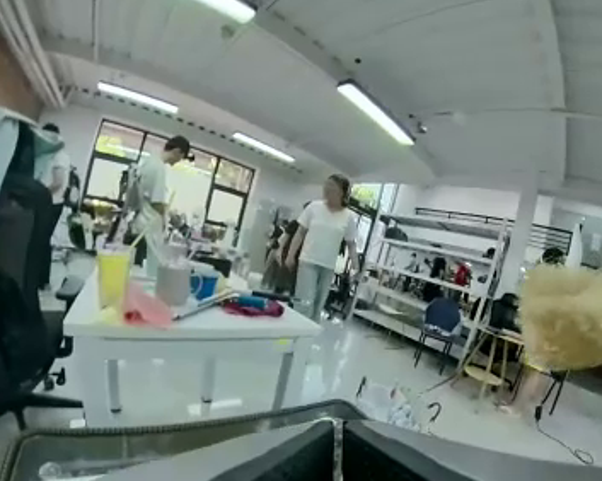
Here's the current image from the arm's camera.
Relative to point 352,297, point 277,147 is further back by 0.73 m.
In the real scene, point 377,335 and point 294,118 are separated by 3.49 m, point to point.
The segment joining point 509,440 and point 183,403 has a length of 2.23 m.
